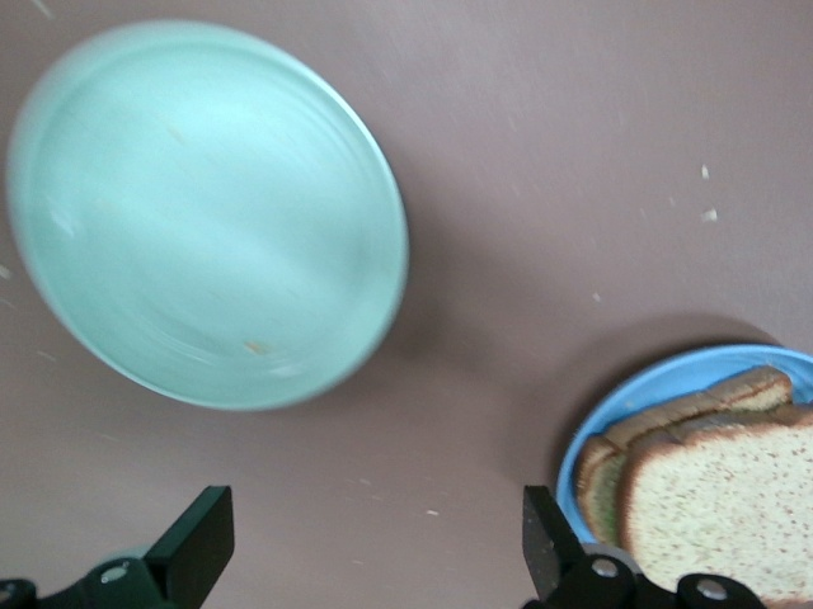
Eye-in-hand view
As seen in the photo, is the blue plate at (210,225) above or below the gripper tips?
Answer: above
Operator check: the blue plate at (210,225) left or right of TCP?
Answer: left
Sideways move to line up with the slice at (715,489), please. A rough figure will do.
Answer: 18 cm to the right
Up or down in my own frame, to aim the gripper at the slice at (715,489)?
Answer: down
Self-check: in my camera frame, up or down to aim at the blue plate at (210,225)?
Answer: up
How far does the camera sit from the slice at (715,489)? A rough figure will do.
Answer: ~27 cm
